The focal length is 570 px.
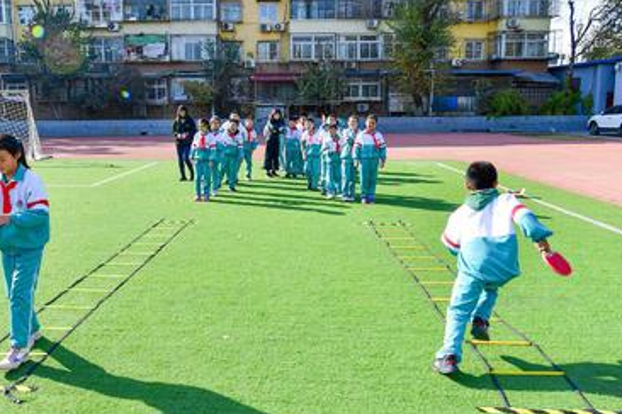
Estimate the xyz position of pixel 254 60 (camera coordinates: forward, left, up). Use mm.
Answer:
(40117, 4128, 10563)

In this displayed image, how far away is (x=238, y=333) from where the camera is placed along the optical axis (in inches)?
199

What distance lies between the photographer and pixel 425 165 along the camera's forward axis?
18.6 m

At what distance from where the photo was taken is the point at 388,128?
35.2m

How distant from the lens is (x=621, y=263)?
7647mm

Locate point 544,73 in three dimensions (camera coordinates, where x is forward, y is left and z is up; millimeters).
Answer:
(40735, -16035, 9305)

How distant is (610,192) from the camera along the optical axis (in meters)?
13.2

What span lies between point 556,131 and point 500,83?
7.27 m

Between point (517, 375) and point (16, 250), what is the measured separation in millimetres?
3915

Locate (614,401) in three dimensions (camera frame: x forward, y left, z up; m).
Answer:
(4.19, -2.06, -1.32)

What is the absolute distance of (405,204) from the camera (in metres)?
11.7

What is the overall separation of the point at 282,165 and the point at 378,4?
25.9 metres

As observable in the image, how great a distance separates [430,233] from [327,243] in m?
1.84

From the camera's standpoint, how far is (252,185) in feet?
46.9

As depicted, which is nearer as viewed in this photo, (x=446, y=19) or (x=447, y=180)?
(x=447, y=180)

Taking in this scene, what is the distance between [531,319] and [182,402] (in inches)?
135

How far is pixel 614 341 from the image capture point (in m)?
5.21

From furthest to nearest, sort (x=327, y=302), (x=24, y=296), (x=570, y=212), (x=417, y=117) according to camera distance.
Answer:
(x=417, y=117) → (x=570, y=212) → (x=327, y=302) → (x=24, y=296)

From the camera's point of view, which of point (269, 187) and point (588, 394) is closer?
point (588, 394)

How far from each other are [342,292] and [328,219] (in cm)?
396

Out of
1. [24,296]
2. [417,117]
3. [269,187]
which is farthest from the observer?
[417,117]

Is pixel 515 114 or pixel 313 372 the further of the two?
pixel 515 114

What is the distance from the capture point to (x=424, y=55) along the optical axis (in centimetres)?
3594
